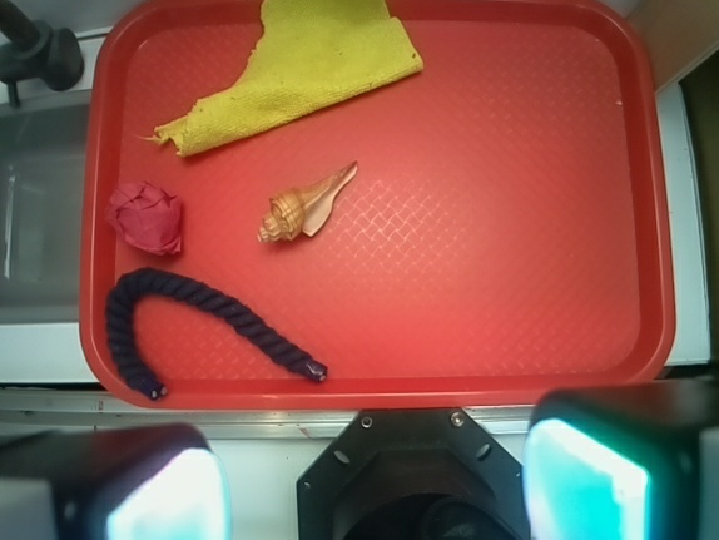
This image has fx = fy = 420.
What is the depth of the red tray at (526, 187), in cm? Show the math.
True size ~ 42.4 cm
Opposite edges: (84, 203), (667, 203)
Apparent size = 667 - 84 = 583 px
Depth = focal length * true size / apparent size = 420 * 42.4 / 583 = 30.5 cm
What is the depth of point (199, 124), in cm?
28.0
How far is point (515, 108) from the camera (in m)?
0.31
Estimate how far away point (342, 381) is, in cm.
29.0
